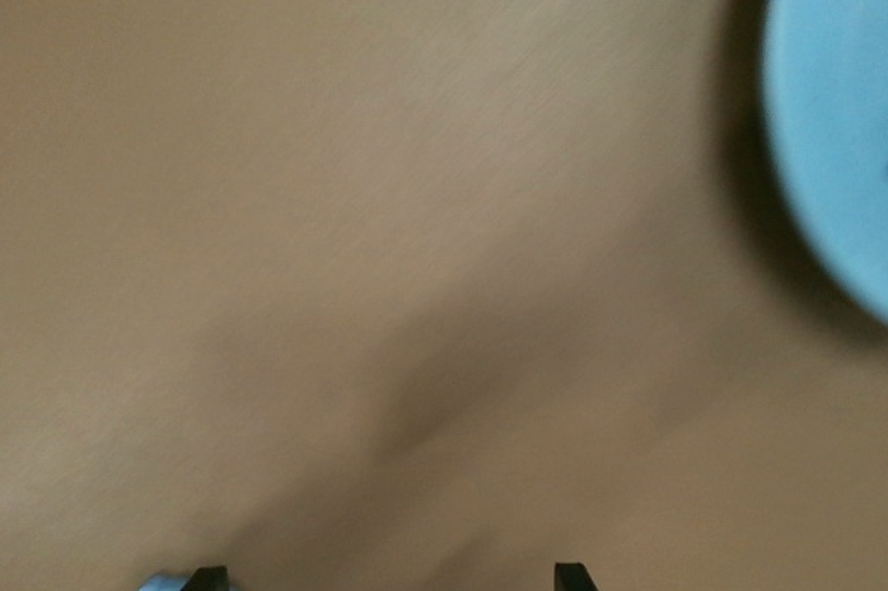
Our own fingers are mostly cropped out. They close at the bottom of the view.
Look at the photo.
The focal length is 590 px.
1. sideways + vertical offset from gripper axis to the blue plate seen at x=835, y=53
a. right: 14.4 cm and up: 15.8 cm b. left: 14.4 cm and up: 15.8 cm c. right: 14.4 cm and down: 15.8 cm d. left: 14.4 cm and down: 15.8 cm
a
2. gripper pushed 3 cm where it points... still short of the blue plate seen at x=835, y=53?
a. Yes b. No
a
